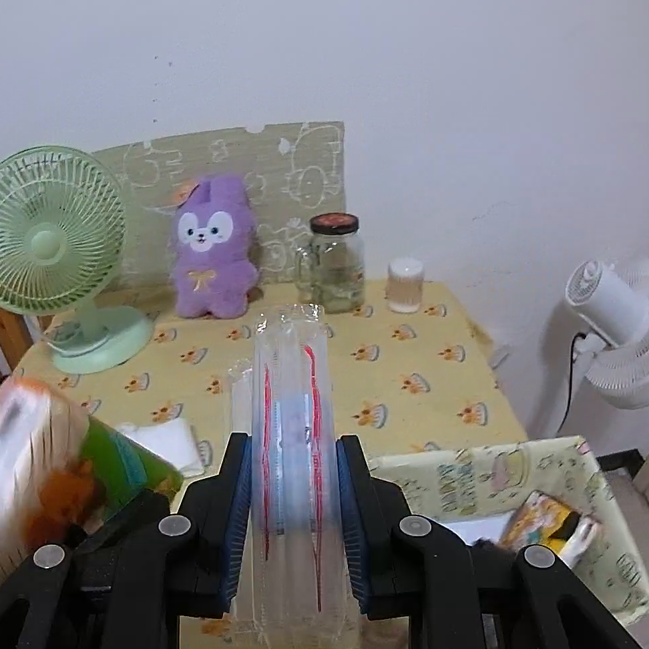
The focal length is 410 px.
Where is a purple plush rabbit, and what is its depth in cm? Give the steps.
Position in the image: (214, 262)
Edge pixels: (173, 246), (252, 246)
Span in pixels = 252 - 173 = 79 px
Physical span: about 12.4 cm
Distance = focal length * physical span / span in pixels = 410 * 12.4 / 79 = 64.4 cm
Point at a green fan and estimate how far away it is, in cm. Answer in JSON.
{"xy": [46, 242], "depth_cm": 40.0}
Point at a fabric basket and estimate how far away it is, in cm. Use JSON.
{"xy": [623, 529], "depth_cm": 18.4}
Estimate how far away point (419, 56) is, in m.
0.505
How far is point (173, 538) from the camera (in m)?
0.074
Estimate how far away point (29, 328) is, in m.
0.797
